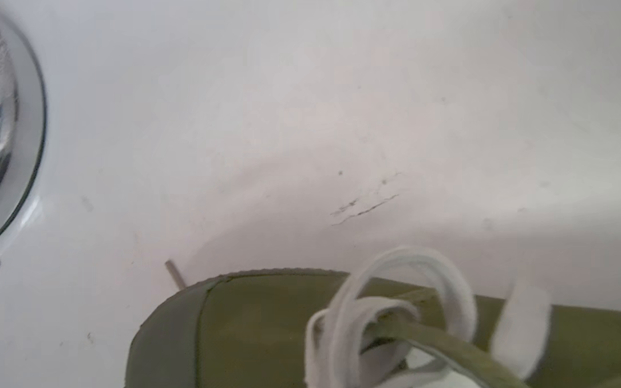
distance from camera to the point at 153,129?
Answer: approx. 22.1 cm
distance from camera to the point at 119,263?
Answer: approx. 21.1 cm
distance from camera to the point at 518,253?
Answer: approx. 15.8 cm
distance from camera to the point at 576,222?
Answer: approx. 15.4 cm
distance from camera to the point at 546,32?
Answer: approx. 17.3 cm
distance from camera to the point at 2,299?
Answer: approx. 22.8 cm
